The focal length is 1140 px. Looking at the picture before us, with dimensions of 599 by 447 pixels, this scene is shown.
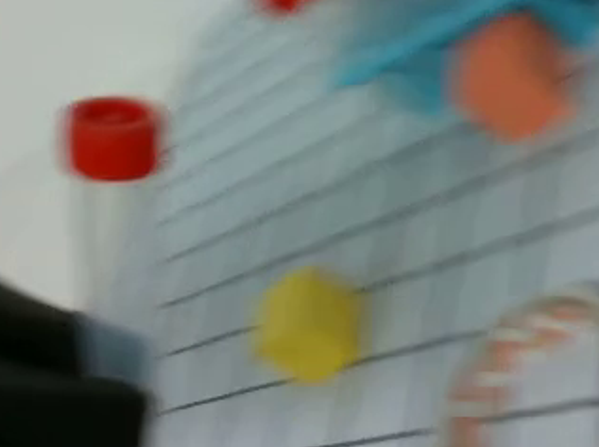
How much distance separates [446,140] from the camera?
51.4 centimetres

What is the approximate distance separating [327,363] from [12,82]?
749mm

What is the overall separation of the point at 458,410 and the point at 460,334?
0.037 metres

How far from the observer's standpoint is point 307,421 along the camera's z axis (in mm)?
486

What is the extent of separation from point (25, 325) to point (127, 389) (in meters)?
0.040

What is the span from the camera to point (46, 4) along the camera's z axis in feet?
3.316

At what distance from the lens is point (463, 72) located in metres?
0.463

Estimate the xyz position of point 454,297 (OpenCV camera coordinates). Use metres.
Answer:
(0.061, 0.029, 0.448)

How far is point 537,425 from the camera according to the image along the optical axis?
1.222 ft

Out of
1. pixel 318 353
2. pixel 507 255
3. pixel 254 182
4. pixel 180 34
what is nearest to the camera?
pixel 507 255

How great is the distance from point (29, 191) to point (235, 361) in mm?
642

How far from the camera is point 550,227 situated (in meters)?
0.422

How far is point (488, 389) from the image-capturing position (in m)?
0.398

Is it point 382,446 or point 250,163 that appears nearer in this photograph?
point 382,446

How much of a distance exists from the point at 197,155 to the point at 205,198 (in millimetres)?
64

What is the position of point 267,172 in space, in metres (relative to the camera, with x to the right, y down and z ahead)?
(-0.019, -0.030, 0.661)

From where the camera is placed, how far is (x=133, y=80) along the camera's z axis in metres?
1.047

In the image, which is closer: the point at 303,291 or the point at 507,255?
the point at 507,255

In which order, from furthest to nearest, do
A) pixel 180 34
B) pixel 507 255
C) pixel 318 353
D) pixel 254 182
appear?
pixel 180 34
pixel 254 182
pixel 318 353
pixel 507 255

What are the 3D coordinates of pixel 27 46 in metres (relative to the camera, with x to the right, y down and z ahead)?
(-0.257, -0.169, 1.079)

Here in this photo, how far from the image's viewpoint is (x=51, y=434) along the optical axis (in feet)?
1.118

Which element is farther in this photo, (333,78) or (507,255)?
(333,78)

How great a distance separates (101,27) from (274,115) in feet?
1.232
